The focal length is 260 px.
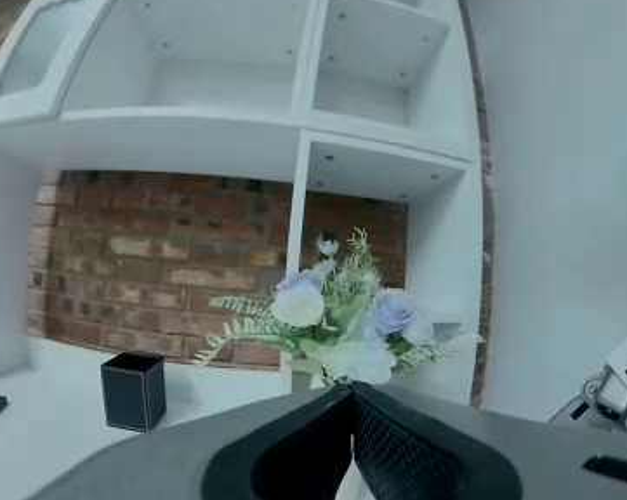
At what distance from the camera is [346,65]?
22.12 inches

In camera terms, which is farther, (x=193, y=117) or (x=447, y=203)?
(x=447, y=203)

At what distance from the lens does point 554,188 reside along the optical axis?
47.4 cm

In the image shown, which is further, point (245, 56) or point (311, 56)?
point (245, 56)

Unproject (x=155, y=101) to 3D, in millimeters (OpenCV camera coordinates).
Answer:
(-396, -365, 557)

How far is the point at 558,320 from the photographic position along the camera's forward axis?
0.440 meters

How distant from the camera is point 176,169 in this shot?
0.528m

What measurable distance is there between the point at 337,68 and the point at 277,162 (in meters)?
0.336

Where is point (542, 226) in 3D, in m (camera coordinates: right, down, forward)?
(0.564, -0.061, 0.510)

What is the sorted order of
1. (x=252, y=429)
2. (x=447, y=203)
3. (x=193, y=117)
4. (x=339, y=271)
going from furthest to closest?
(x=447, y=203) > (x=193, y=117) > (x=339, y=271) > (x=252, y=429)

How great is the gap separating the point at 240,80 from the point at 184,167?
0.266 m

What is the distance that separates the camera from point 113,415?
35.1 centimetres

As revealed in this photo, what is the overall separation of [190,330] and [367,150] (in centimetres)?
54.3

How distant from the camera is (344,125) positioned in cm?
34.4

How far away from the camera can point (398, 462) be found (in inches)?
2.56

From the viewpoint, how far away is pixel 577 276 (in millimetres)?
405

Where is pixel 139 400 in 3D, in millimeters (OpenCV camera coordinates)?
(-292, 245, 362)

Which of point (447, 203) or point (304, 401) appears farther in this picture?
point (447, 203)

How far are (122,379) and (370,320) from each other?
42.2 centimetres

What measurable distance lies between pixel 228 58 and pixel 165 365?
0.729 meters

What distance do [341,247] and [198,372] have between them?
42.6 cm

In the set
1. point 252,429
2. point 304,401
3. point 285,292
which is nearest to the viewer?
point 252,429

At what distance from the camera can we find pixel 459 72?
1.255 ft
